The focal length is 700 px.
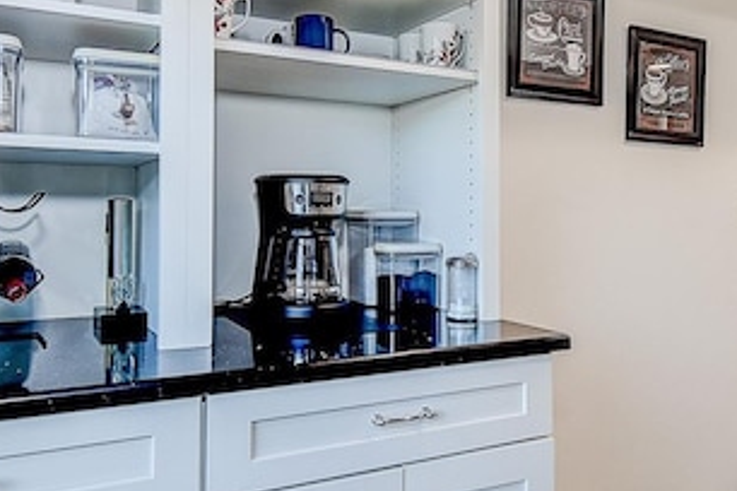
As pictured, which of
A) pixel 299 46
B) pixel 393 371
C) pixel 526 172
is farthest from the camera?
pixel 526 172

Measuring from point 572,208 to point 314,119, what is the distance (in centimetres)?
92

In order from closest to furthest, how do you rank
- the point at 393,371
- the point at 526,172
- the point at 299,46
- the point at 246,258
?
the point at 393,371 → the point at 299,46 → the point at 246,258 → the point at 526,172

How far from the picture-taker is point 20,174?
1.53m

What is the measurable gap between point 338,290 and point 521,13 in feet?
3.59

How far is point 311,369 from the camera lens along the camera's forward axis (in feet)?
3.78

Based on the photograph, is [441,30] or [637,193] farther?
[637,193]

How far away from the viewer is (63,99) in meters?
1.55

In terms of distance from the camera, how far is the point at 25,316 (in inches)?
60.5

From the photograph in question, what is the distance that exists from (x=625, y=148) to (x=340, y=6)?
3.84 ft

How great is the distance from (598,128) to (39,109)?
5.50 feet

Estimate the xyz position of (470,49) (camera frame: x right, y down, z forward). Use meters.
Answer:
(0.23, -0.45, 1.56)

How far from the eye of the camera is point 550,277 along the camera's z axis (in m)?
2.22

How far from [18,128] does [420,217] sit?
3.08ft

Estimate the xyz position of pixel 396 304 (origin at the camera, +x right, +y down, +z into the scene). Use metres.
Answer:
(0.07, 0.14, 1.68)

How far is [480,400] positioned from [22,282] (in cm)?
91

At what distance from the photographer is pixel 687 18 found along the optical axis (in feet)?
8.04

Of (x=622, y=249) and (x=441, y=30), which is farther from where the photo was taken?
(x=622, y=249)

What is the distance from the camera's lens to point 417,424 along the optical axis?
128 cm

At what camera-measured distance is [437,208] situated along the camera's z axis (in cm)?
172

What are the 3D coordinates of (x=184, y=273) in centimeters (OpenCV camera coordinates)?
(-34, 5, 127)

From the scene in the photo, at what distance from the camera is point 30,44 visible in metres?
1.43

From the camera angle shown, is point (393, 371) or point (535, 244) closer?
point (393, 371)
